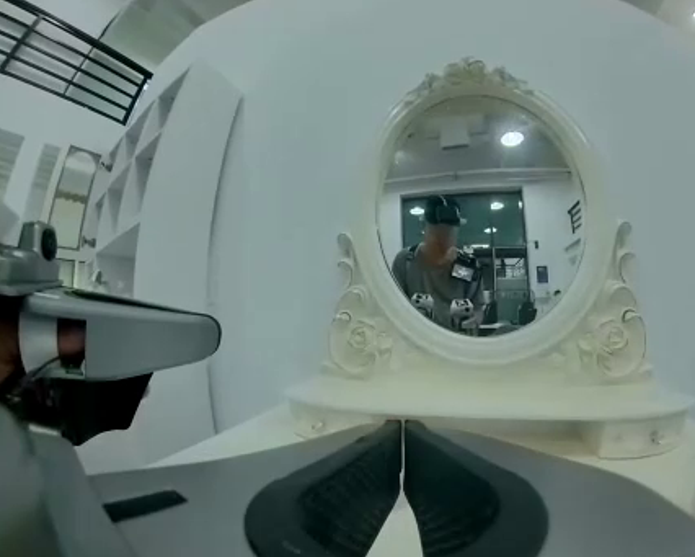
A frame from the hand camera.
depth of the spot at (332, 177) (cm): 63.3
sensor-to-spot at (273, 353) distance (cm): 66.6
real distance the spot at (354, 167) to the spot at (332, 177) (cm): 6.8
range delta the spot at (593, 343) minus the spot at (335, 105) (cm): -36.7
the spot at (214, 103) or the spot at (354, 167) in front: spot at (354, 167)
